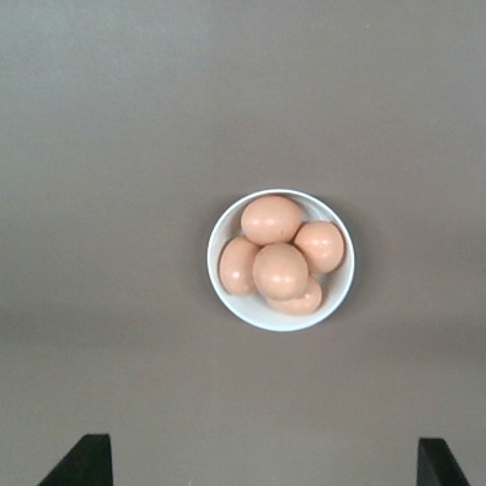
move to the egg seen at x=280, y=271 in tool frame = 0.2 inches to the left, then 0.9 inches up, then 9.3 inches forward
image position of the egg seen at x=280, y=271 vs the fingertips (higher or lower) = higher
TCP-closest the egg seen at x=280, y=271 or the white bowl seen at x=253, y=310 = the egg
